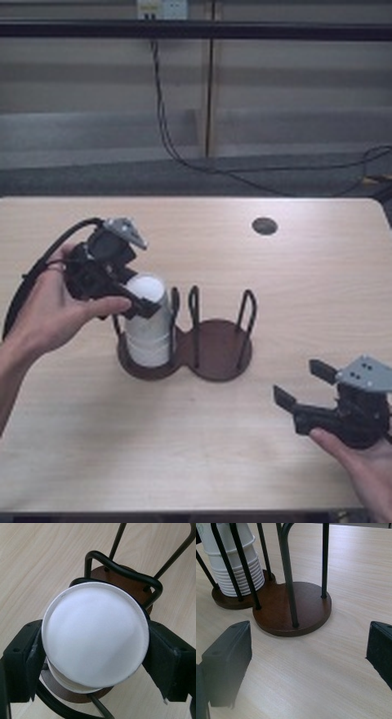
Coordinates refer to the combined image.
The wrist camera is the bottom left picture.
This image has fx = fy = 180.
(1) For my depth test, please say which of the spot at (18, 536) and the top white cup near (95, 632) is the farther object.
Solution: I'd go with the spot at (18, 536).
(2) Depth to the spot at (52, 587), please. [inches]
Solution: 10.3 inches.
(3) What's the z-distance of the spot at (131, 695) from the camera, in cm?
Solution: It's roughly 23.3 centimeters from the lens.
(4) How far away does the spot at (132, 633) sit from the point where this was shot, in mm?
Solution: Depth: 87 millimeters.
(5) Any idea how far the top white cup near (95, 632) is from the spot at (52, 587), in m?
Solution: It's about 0.198 meters.
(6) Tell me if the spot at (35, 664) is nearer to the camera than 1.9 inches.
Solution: No.
